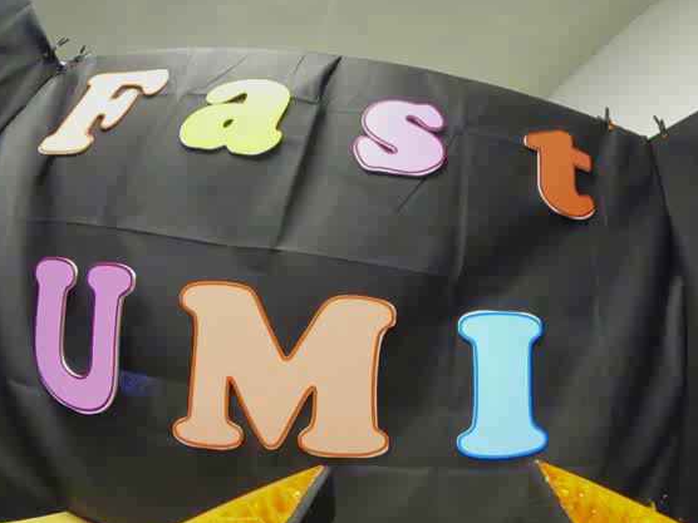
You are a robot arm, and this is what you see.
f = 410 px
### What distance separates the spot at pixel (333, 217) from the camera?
The camera is separated from the spot at pixel (333, 217) by 29.1 inches.

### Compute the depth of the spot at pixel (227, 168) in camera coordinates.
Along the camera's viewing axis, the spot at pixel (227, 168) is 29.4 inches out.

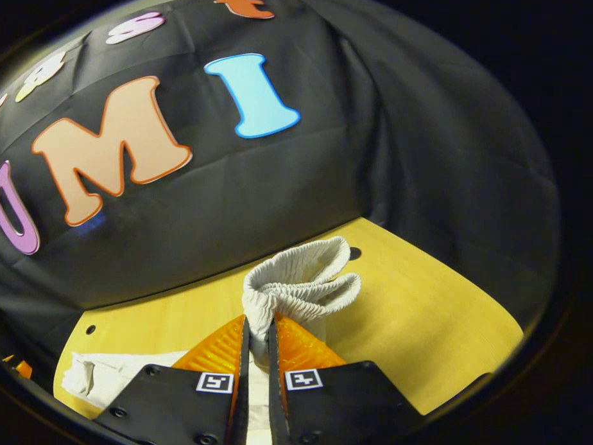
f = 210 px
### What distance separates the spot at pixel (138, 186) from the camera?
The camera is separated from the spot at pixel (138, 186) by 14.0 inches.

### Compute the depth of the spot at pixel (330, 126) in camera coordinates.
Along the camera's viewing axis, the spot at pixel (330, 126) is 19.5 inches out.

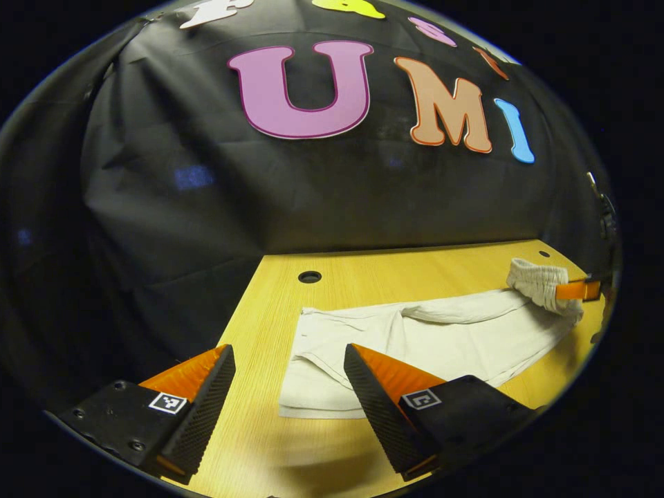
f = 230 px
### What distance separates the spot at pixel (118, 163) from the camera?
The camera is separated from the spot at pixel (118, 163) by 11.9 inches.

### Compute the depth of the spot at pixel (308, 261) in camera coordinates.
Along the camera's viewing axis, the spot at pixel (308, 261) is 21.5 inches out.

